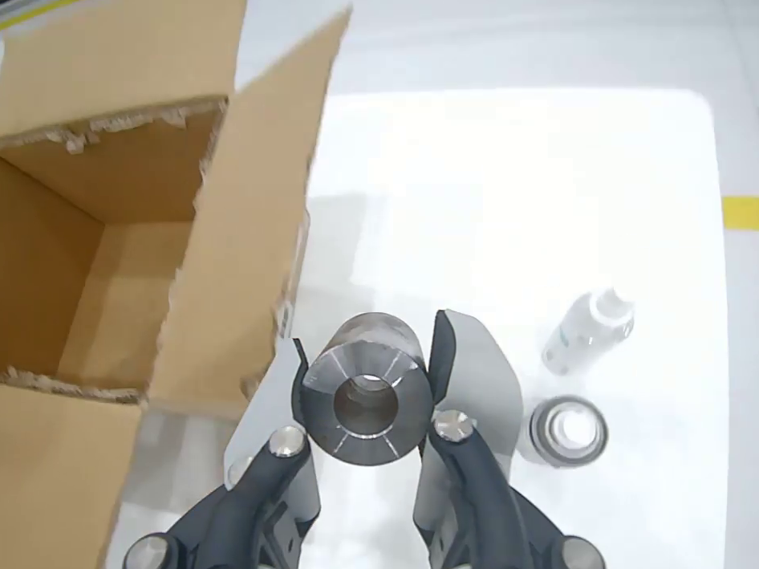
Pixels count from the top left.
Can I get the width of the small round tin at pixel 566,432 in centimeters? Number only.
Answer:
4.4
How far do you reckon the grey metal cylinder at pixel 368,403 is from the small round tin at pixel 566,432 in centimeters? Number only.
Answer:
16.8
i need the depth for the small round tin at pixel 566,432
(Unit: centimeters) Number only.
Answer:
22.4
